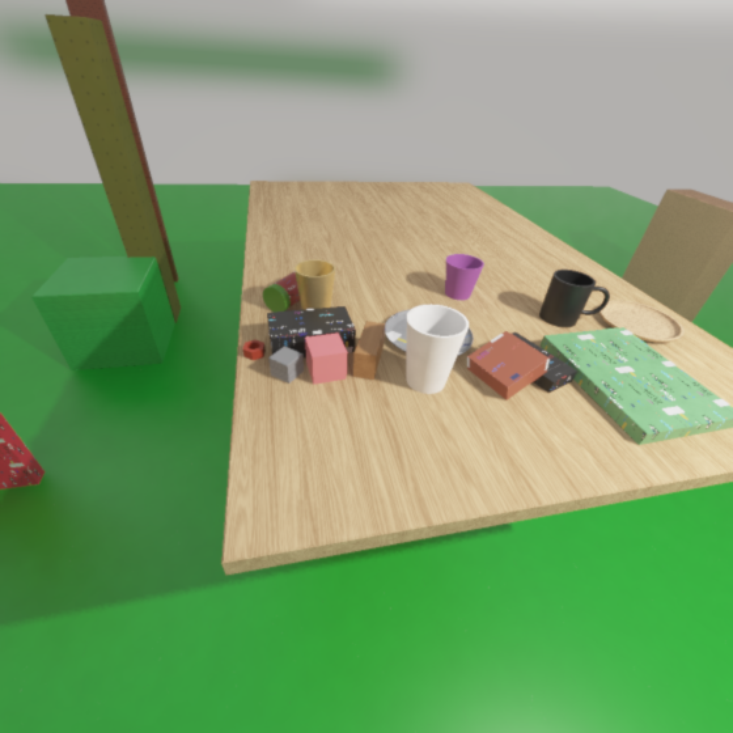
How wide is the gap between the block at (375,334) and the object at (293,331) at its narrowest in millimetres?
12
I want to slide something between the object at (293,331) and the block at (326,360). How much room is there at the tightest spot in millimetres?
13
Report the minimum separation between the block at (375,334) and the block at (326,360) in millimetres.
12
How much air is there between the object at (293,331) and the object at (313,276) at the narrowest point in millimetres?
19
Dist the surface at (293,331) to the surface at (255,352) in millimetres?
71
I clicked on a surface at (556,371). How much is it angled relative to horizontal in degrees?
1
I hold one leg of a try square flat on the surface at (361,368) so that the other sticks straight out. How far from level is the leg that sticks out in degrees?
0
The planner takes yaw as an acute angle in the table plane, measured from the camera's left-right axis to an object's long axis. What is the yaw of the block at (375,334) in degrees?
79
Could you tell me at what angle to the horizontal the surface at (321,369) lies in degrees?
90
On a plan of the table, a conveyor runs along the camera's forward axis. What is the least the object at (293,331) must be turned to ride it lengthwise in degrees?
72
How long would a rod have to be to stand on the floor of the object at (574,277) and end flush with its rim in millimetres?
86
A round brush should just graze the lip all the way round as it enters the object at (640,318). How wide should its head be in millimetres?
143
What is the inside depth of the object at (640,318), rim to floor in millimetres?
13
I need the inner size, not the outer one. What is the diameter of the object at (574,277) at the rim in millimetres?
68
